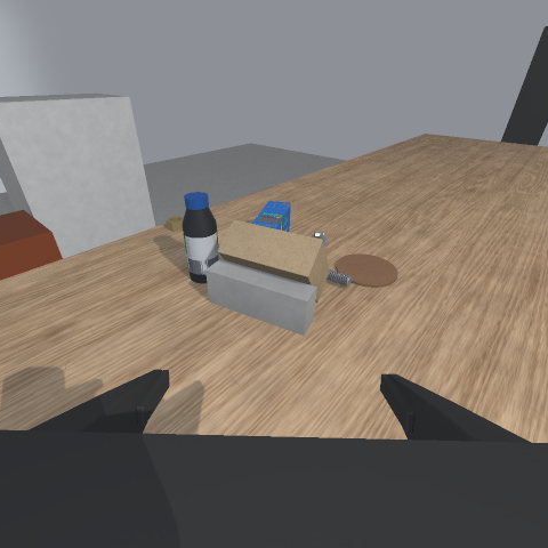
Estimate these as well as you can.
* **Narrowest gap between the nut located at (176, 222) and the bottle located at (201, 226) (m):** 0.15
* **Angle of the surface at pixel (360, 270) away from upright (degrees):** 90
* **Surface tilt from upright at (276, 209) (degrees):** 90
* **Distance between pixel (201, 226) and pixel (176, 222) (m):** 0.21
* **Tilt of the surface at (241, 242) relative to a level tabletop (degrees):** 35
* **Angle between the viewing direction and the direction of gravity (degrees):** 57
